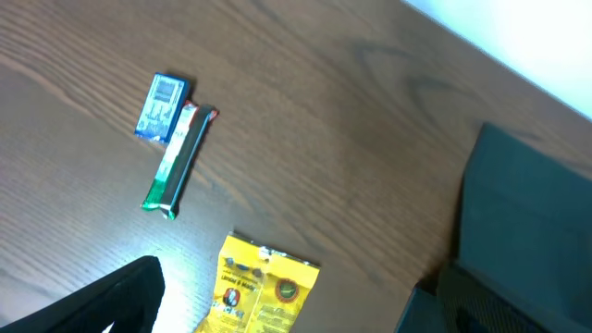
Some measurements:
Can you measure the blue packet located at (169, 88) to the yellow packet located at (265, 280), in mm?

246 mm

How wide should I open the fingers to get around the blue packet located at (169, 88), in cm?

Best guess: 3.9 cm.

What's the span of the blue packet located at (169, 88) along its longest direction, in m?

I make the blue packet located at (169, 88) about 0.078 m.

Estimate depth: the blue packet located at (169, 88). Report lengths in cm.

Roughly 34.5 cm from the viewpoint.

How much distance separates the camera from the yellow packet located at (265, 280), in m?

0.337 m.

